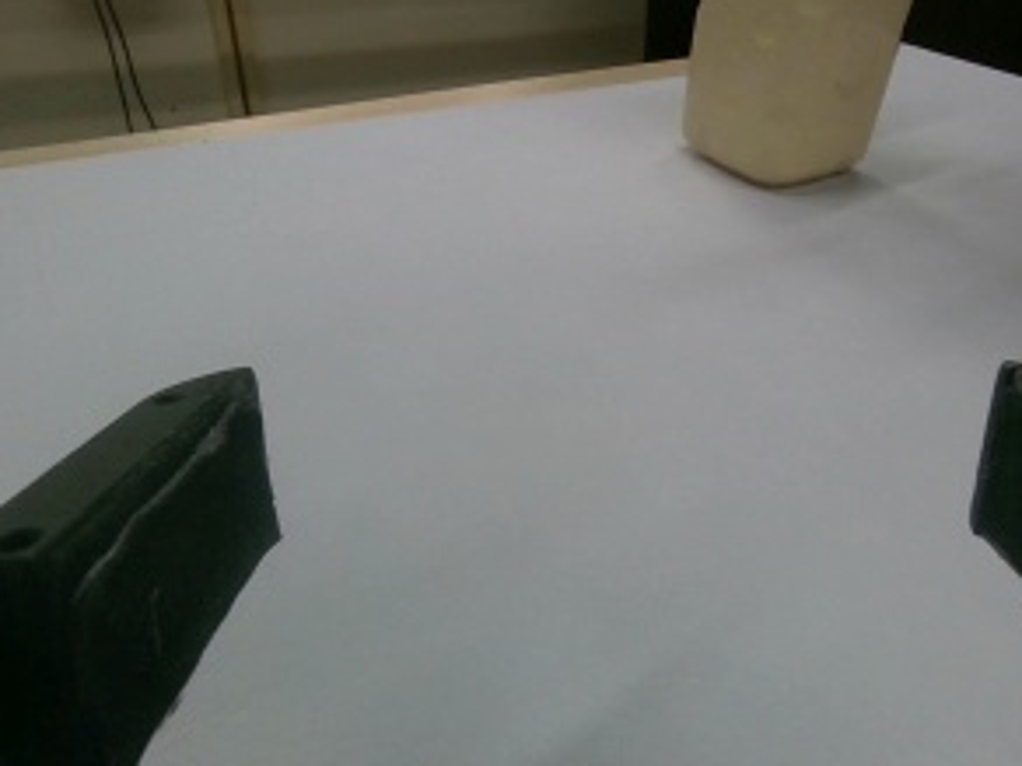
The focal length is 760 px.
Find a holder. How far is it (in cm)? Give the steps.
Location: (799, 61)
Endpoints: (693, 24), (888, 83)
Span in pixels = sqrt((888 - 693)**2 + (83 - 24)**2) = 204 px
True span ~ 10.1 cm
Distance from the camera = focal length * true span / span in pixels = 760 * 10.1 / 204 = 37.6 cm
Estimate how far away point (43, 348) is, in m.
0.251
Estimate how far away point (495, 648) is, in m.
0.170
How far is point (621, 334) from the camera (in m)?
0.275
